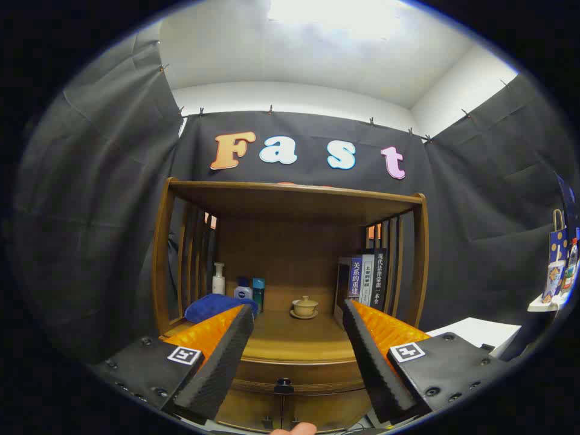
is the camera less than 160 cm away from the white pump bottle near 219,278
yep

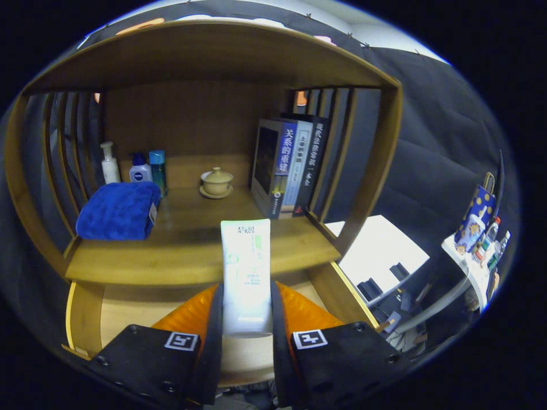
is the camera less than 10 cm away from the folded blue towel near 119,210
nope

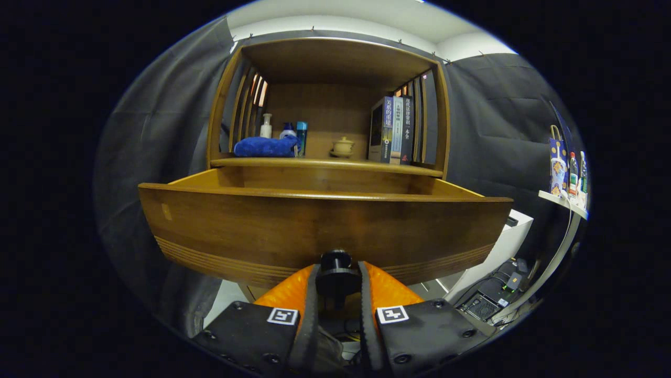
is the camera less than 20 cm away from the blue cloth near 264,147
nope

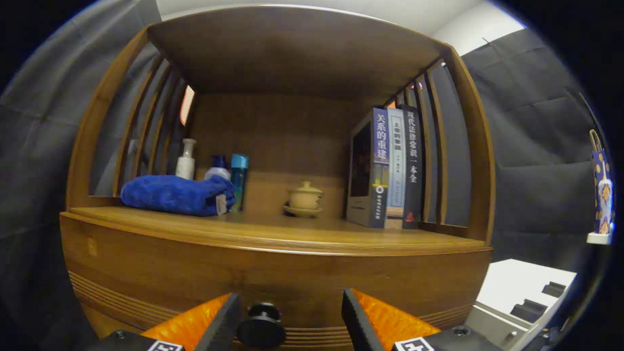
is the camera less than 30 cm away from the point at 336,138
nope

